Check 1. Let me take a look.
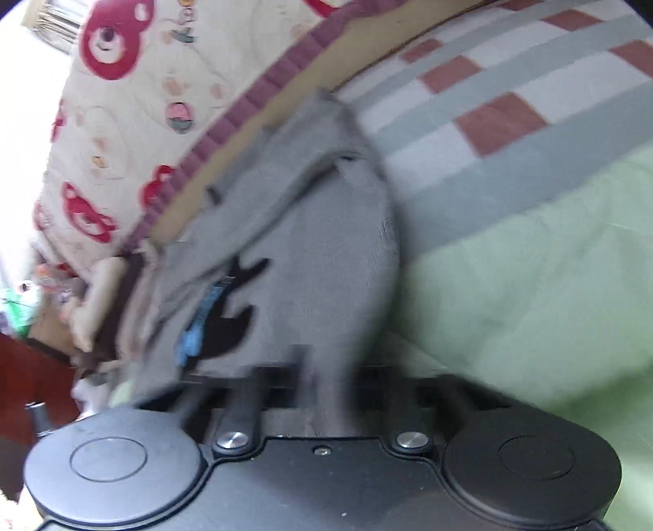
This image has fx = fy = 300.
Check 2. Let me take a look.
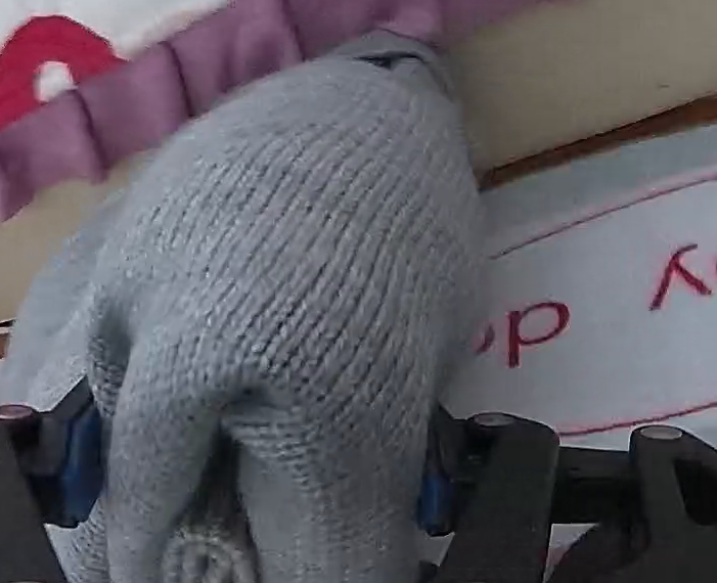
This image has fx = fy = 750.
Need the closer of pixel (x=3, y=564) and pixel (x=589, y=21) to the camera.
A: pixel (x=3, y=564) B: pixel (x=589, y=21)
A: pixel (x=3, y=564)
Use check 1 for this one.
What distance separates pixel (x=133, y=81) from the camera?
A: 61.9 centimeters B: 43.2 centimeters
B: 43.2 centimeters
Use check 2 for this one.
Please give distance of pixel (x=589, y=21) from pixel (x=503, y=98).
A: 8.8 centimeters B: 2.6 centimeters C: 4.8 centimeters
C: 4.8 centimeters
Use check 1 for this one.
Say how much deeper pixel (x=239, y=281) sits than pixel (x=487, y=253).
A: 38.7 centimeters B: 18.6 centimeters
B: 18.6 centimeters
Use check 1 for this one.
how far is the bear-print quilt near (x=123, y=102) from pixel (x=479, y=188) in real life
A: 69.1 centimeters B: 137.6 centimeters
A: 69.1 centimeters
